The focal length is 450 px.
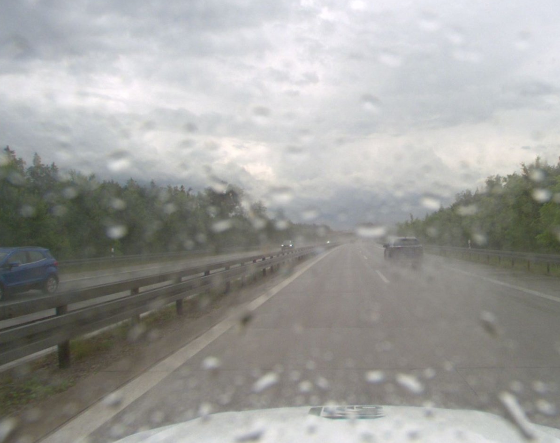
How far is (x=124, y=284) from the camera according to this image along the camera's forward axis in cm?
756

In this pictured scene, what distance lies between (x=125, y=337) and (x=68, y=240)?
97.4ft

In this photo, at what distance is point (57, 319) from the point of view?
18.0ft

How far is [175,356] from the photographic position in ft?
20.3

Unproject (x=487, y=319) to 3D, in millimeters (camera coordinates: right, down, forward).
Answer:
(3808, 1765, 7833)

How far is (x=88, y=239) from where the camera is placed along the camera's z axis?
121 ft

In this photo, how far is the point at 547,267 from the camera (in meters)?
19.7

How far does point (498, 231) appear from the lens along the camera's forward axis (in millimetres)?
30934

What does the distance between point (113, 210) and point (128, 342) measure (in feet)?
113

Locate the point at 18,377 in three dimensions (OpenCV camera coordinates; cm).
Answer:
(-313, 188, 597)

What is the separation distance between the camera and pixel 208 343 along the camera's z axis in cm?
690

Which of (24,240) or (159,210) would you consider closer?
(24,240)

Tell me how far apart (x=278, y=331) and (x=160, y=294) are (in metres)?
2.24

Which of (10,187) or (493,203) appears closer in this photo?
(10,187)

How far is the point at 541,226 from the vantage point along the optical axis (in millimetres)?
24383

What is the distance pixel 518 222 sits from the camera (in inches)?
1080

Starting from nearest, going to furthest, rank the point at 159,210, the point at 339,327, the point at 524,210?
1. the point at 339,327
2. the point at 524,210
3. the point at 159,210

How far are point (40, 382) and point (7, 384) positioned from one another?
696mm

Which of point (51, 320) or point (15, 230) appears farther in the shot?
point (15, 230)

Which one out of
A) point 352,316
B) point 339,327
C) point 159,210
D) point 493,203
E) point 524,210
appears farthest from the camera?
point 159,210

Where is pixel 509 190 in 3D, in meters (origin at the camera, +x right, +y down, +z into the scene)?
(15.56, -2.02, 28.90)

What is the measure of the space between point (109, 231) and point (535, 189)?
3142cm

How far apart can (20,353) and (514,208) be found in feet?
94.0
